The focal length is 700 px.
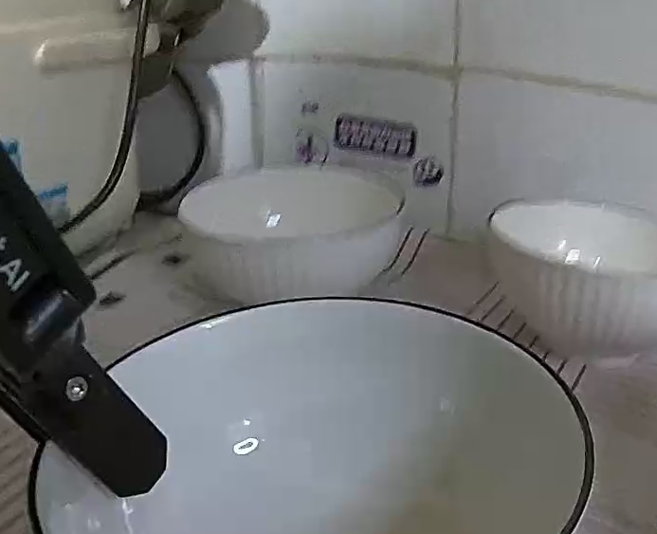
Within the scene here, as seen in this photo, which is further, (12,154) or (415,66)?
(415,66)

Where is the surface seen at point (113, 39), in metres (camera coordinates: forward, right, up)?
(0.424, -0.133, 0.152)

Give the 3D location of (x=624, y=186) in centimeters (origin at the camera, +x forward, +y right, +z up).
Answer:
(41.0, 18.1, 5.8)

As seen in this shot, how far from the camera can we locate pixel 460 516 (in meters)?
0.146

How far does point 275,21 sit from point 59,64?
16.7 cm

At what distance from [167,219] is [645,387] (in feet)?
1.219

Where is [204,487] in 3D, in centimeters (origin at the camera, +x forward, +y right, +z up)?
(15.9, -3.0, -5.2)

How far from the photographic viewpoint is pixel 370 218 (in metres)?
0.391

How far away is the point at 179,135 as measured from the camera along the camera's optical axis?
1.818 ft

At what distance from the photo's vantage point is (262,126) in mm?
529

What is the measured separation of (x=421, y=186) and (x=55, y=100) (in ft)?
0.798

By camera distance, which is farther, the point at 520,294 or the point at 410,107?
the point at 410,107

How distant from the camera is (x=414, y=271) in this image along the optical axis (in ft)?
1.395

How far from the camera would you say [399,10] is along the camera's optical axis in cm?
44.8

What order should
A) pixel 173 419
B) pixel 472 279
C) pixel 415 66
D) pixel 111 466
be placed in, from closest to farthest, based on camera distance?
1. pixel 111 466
2. pixel 173 419
3. pixel 472 279
4. pixel 415 66

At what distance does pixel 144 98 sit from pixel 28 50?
0.461 feet

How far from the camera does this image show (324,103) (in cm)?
49.7

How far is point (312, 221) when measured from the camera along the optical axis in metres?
0.410

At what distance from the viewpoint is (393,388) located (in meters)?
0.172

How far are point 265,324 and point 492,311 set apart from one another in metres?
0.226

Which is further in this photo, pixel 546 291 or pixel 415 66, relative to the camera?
pixel 415 66

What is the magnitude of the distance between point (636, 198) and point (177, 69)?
0.355m

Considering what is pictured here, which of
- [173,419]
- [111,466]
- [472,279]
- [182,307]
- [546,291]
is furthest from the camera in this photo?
[472,279]
